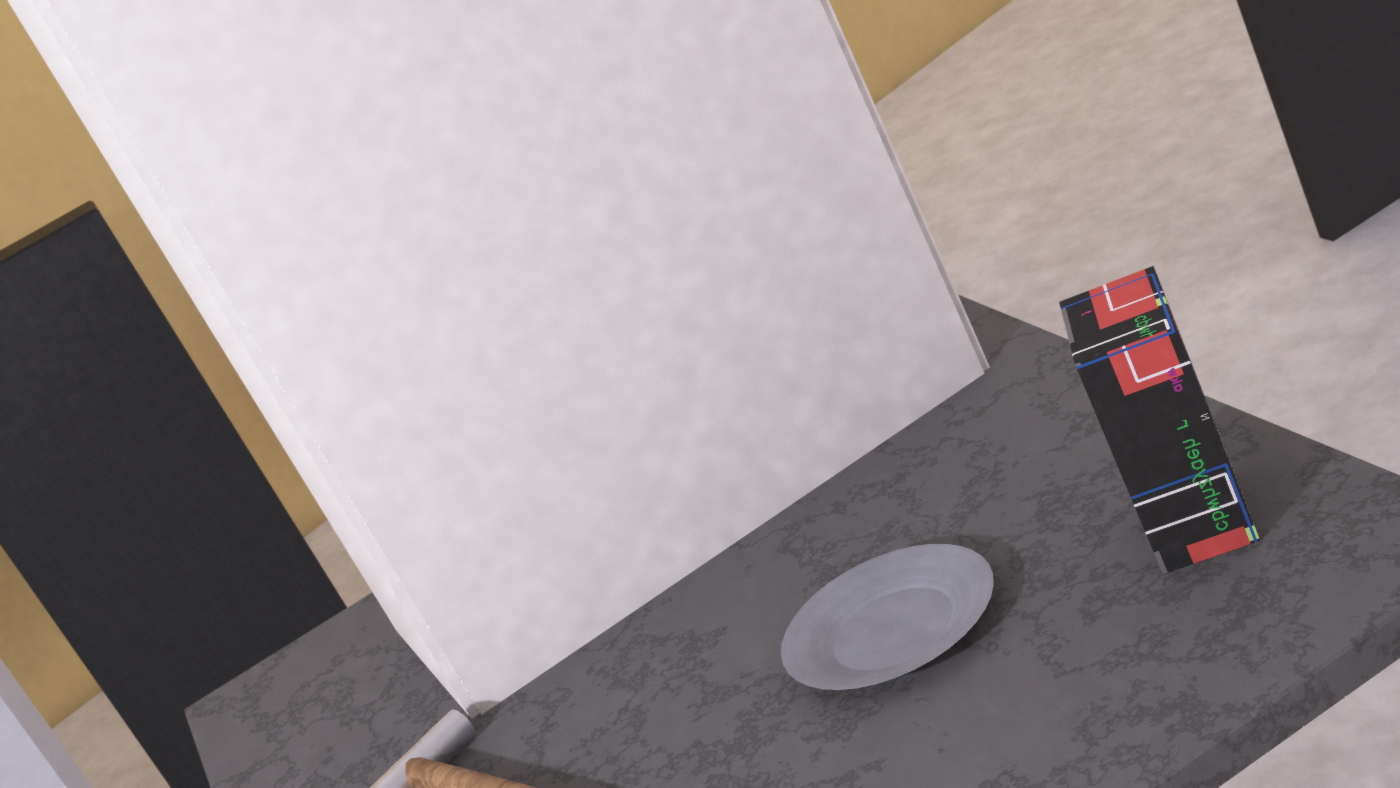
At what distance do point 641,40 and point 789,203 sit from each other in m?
0.177

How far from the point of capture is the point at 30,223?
366.3cm

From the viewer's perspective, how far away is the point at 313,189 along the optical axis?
1.397 metres

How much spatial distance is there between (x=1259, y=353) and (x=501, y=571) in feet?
5.908

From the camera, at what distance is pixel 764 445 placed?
1.588 meters

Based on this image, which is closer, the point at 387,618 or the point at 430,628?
the point at 430,628

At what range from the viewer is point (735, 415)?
1572 millimetres

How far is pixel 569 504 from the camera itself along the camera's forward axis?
1530 mm

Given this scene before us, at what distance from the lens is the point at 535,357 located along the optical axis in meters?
1.492

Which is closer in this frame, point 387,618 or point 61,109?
point 387,618

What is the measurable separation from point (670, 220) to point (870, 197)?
0.172 m

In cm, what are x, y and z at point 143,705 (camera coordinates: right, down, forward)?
(-81.5, 45.6, 293.7)

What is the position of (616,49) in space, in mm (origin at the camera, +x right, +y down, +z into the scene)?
(-61, -252, 1466)

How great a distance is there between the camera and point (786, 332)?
1.574 metres

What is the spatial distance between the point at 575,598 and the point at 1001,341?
43.1cm

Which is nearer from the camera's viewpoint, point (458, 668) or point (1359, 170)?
point (458, 668)

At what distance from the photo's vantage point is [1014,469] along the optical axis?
1.503 meters

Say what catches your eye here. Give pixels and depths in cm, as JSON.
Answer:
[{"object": "box", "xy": [1157, 420], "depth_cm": 125.3}]
